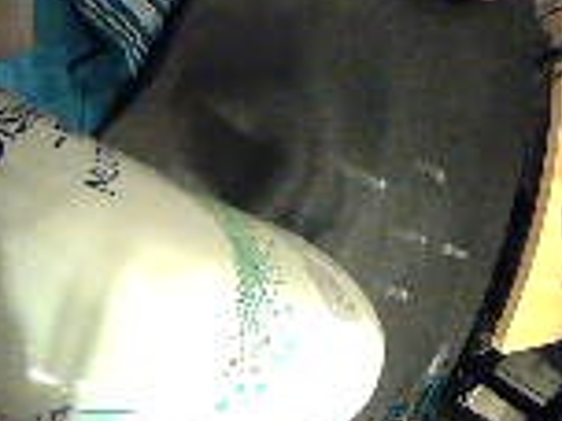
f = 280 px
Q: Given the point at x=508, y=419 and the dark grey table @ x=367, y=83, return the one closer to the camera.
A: The dark grey table @ x=367, y=83.
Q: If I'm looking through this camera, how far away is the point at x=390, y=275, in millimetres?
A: 276 mm.
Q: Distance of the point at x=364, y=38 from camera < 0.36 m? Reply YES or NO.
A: YES.
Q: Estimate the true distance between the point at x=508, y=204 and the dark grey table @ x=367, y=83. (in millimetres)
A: 265 mm.
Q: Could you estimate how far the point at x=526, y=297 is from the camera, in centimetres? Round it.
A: 37 cm.
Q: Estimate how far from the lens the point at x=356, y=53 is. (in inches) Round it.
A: 9 in.
